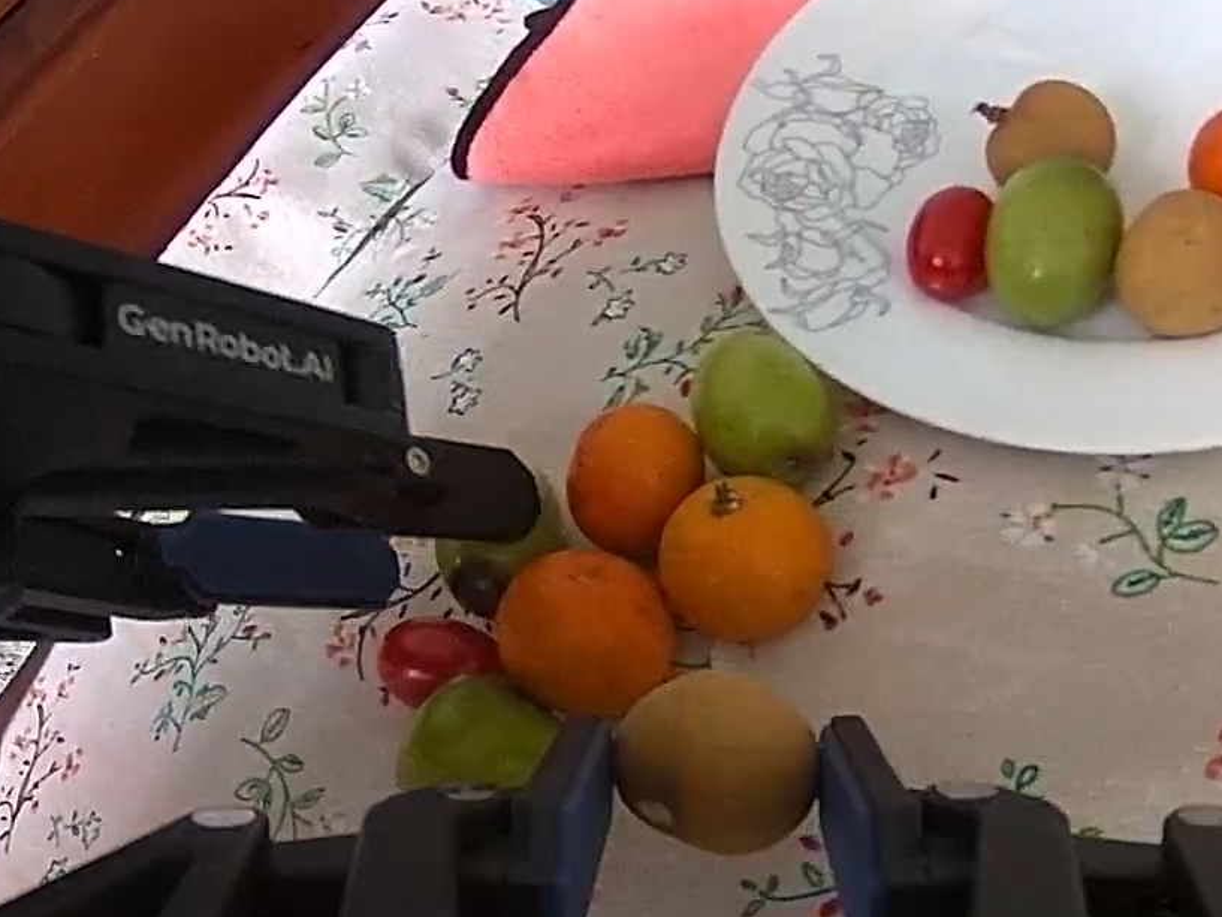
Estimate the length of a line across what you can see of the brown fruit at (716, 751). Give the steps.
Real span ≈ 2.3 cm
Edge pixels: (716, 670), (716, 854)
Span in pixels = 854 - 670 = 184 px
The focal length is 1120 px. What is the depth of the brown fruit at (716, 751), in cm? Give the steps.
Distance from the camera = focal length × real span / span in pixels = 1120 × 2.3 / 184 = 14.0 cm
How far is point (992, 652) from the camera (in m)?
0.189
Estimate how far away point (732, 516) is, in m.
0.200
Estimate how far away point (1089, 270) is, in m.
0.206
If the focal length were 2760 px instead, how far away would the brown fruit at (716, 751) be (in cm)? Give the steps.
Distance from the camera = focal length × real span / span in pixels = 2760 × 2.3 / 184 = 34.5 cm
